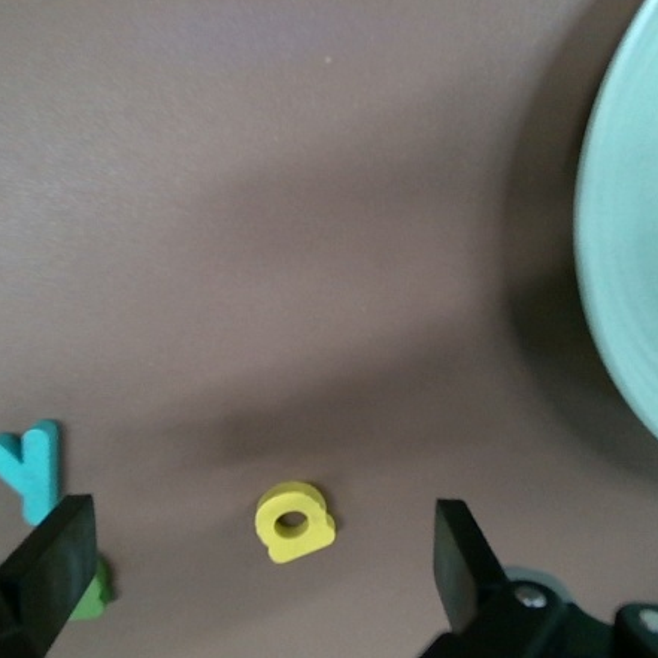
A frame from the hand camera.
Q1. Starting from the current fingertip position, how should the arm move in the gripper frame to reach the yellow rounded letter seen at x=294, y=519? Use a full sentence.
A1. The TCP reaches the yellow rounded letter seen at x=294, y=519 after a tool-frame translation of 0.6 centimeters right, 2.1 centimeters down and 3.7 centimeters forward.

